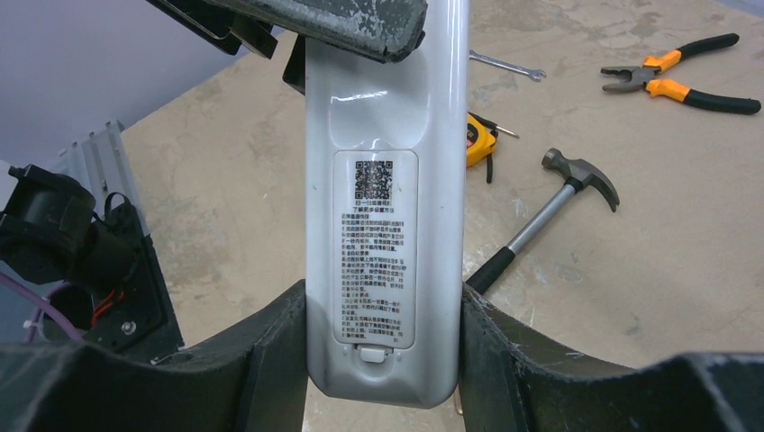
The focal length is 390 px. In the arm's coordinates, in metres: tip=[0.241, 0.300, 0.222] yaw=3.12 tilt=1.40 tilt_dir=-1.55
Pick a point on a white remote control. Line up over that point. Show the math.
White remote control: at (386, 110)
Where the gripper would land: (384, 290)
Offset right in the image ≈ 0.017 m
Offset up in the image ≈ 0.024 m
Image right, in the arm's axes = (cos(yaw), sin(yaw)) = (cos(3.12), sin(3.12)) = (-1.000, 0.022)
Image up, in the arm's axes = (-sin(yaw), cos(yaw)) = (-0.022, -1.000)
Move = offset right * image right + offset up * image up = 0.017 * (-1.000, 0.022) + 0.024 * (-0.022, -1.000) = (-0.018, -0.024) m
Target = tip + move = (0.241, 0.300) + (-0.018, -0.024) = (0.223, 0.276) m
Length of the move = sqrt((-0.018)^2 + (-0.024)^2) = 0.030 m
Lined up already (within 0.02 m)? 0.030 >= 0.02, so no
